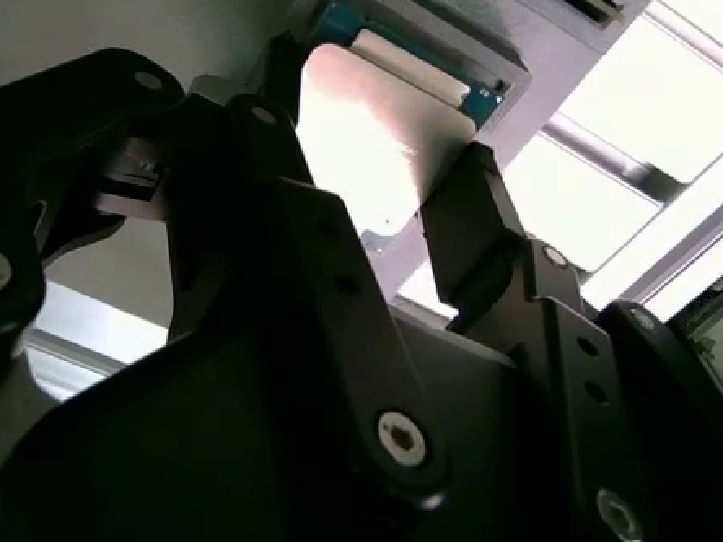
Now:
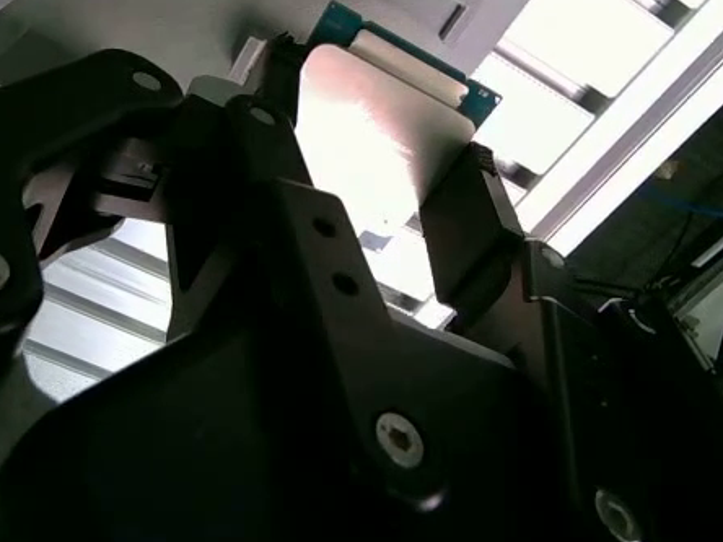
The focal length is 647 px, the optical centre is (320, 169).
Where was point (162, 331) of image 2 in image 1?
hidden
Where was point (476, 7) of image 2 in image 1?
[523, 83]
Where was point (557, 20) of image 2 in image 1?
[622, 91]
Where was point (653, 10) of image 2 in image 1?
out of view
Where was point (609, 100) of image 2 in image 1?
[681, 184]
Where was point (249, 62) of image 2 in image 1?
hidden
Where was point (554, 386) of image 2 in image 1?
on the gripper
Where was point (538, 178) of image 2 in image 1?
[586, 273]
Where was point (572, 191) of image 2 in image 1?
[628, 288]
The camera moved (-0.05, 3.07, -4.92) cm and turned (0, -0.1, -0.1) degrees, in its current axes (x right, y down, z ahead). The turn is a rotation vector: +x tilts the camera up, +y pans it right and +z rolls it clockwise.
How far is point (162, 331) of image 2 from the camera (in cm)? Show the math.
Same point in image 1: hidden, so can't triangulate
Estimated depth: about 30.5 cm
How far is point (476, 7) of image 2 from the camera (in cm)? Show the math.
Same point in image 1: (523, 83)
Lens distortion: small
Corrected for the turn = (523, 83) rotated by (0, 0.1, 0.1) degrees = (524, 83)
Shift in y = 83 - 7 = 76 px
Pixels from centre = 83 - 169 = -86 px
Depth = (focal length * move down - pixels from centre * move ahead) / shift = (647 * 3.07 - (-86) * (-4.92)) / 76 = (1986.29 - 423.12) / 76 = 1563.17 / 76 = 20.6 cm
